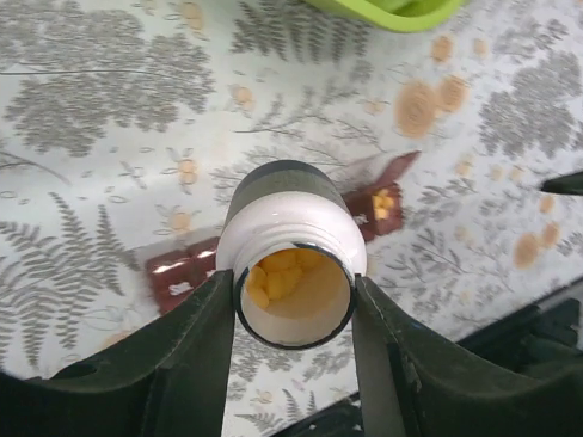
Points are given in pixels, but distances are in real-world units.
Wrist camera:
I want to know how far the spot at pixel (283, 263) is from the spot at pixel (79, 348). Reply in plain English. Just about 20.9cm.
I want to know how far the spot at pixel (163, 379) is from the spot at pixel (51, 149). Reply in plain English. Just about 24.2cm.
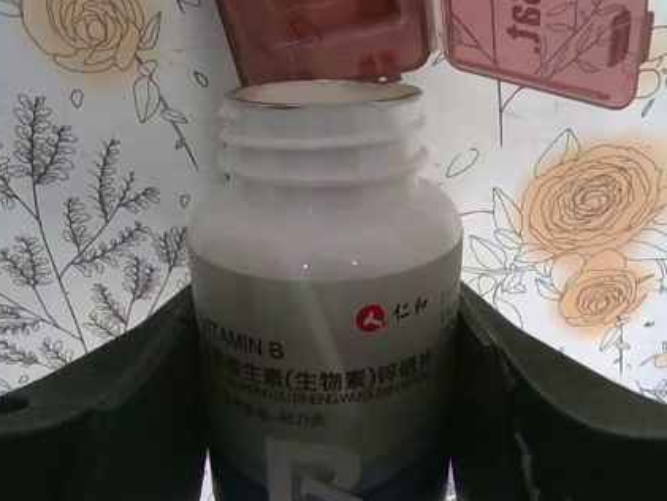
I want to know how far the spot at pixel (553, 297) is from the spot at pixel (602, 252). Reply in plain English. Just about 2.2cm.
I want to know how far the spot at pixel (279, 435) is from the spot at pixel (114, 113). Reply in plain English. Just about 8.8cm.
